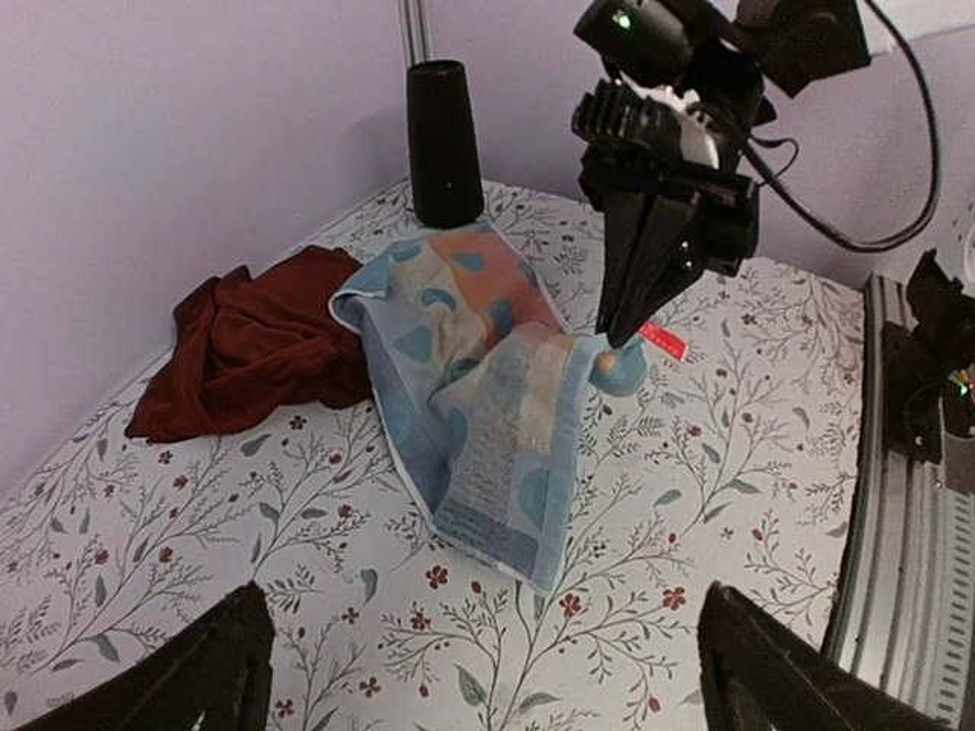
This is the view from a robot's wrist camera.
Pushing the red tag @ x=651, y=334 leftward: does that bring it nearer the image centre? Answer: yes
If I draw an arrow from the red tag @ x=651, y=334 to the gripper, does it point right or left? Answer: left
